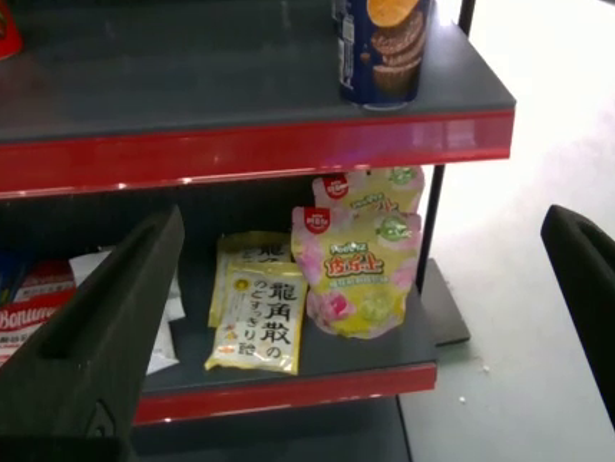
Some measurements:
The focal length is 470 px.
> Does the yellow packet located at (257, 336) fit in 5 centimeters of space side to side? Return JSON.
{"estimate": false}
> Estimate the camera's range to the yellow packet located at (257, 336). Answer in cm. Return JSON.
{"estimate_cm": 70.6}
